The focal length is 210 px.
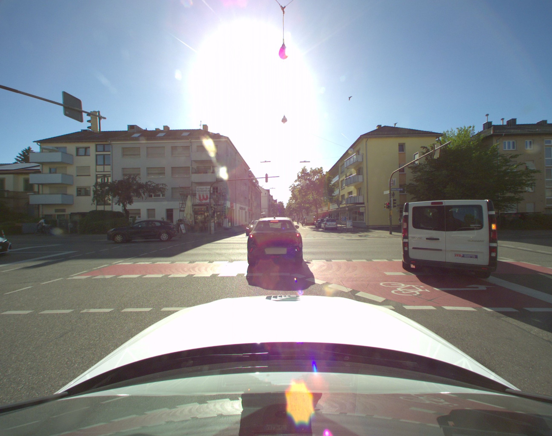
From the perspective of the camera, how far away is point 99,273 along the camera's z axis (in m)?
6.16

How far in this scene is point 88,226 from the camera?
21.0m

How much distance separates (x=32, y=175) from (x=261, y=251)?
127 feet

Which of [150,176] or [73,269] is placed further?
[150,176]

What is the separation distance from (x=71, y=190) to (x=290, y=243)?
1452 inches

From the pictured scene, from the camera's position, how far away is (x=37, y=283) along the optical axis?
5.46 meters

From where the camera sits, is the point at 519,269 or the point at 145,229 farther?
the point at 145,229

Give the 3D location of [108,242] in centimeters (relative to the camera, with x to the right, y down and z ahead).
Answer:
(-1228, 180, 1479)

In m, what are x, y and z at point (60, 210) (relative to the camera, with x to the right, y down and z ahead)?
(-30.27, -0.84, 28.53)

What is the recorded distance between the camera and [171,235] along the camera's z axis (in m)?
14.6

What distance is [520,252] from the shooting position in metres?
8.43

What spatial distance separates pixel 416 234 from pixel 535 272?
3.63 metres

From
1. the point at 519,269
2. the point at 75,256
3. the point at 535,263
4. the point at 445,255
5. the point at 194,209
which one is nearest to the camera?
the point at 445,255

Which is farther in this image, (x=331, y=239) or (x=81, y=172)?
(x=81, y=172)

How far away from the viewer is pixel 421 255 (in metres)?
5.22

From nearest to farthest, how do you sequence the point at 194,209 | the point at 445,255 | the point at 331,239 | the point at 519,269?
the point at 445,255, the point at 519,269, the point at 331,239, the point at 194,209

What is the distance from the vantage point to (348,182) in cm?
3044

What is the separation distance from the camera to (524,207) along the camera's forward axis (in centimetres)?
2696

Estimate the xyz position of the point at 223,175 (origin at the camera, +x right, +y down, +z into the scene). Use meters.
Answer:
(-7.57, -5.53, 27.92)

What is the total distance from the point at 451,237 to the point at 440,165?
20743mm

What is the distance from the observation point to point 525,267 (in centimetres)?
605

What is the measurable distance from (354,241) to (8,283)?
44.3 ft

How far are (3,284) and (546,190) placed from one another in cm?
4732
